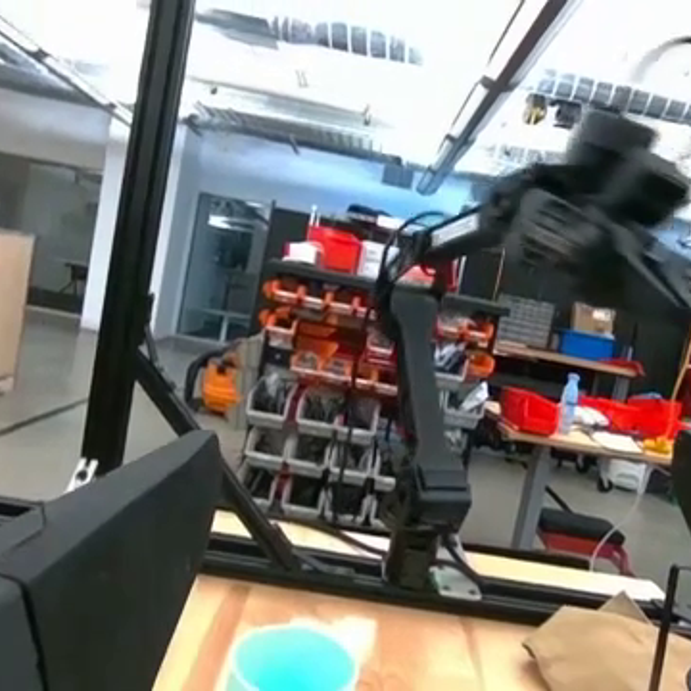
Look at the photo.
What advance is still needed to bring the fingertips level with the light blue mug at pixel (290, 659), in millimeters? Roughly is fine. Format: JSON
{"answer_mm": 233}
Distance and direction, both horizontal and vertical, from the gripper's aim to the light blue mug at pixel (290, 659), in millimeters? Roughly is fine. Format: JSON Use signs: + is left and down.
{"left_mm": 77, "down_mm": 301}
